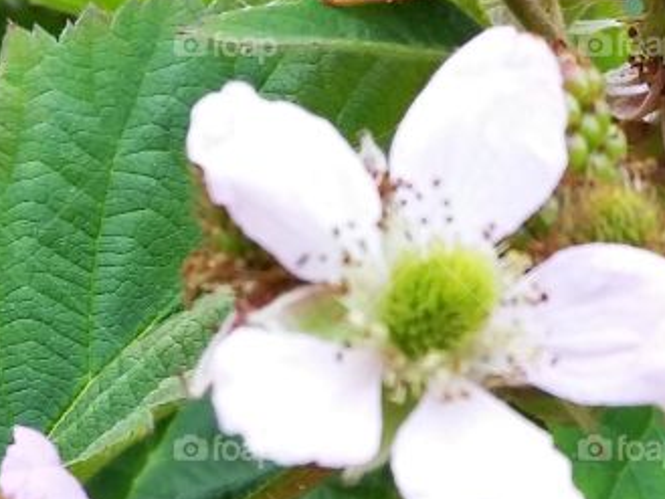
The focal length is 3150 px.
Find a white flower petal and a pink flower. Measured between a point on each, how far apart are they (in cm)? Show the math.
White flower petal: pixel (482, 140), depth ≈ 20.2 cm
Pink flower: pixel (439, 297), depth ≈ 20.1 cm
Offset in the image plane ≈ 1.1 cm
Depth offset = 20.2 − 20.1 = 0.1 cm
Straight-line distance = √(offset in the image plane² + depth offset²) = √(1.1² + 0.1²) = 1.1 cm
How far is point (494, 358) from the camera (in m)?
0.205
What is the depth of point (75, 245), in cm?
24.6
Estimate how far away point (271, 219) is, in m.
0.200
